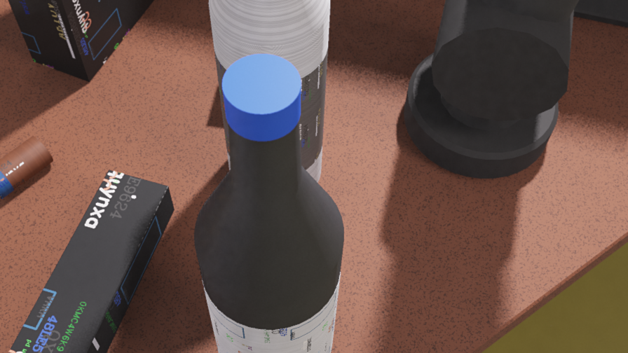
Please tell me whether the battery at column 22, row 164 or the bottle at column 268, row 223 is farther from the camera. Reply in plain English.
Out of the battery at column 22, row 164 and the bottle at column 268, row 223, the one further from the camera is the battery.
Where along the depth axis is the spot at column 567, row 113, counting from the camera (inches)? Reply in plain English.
By my estimate, the spot at column 567, row 113 is 26.4 inches from the camera.
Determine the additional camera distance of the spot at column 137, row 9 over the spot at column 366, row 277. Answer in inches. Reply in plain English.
Relative to the camera, the spot at column 137, row 9 is deeper than the spot at column 366, row 277 by 5.3 inches.
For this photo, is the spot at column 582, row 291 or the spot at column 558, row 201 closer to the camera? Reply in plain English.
Out of the spot at column 582, row 291 and the spot at column 558, row 201, closest to the camera is the spot at column 558, row 201.
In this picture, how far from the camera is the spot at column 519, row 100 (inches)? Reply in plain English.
Along the camera's viewing axis, the spot at column 519, row 100 is 21.8 inches out.
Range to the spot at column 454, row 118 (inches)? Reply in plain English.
The spot at column 454, row 118 appears at a camera distance of 24.4 inches.
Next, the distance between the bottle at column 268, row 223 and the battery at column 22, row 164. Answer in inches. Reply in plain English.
In the real scene, the bottle at column 268, row 223 and the battery at column 22, row 164 are separated by 13.2 inches, point to point.
